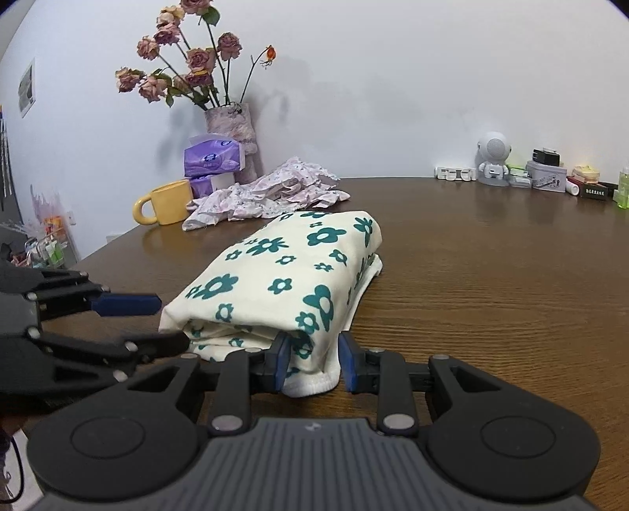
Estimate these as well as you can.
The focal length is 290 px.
Give me the range from the camera to the folded cloth at (291, 275).
approximately 6.9 inches
Give me the range from the camera to the table at (491, 283).
approximately 9.8 inches
Give me the range from the camera to the spot at (112, 142).
approximately 37.2 inches
